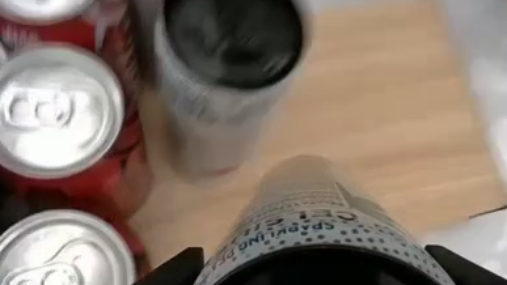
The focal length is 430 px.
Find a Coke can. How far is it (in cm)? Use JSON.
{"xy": [51, 107], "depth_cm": 16.5}
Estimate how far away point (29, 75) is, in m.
0.165
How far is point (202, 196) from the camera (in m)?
0.291
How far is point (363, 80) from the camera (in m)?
0.334
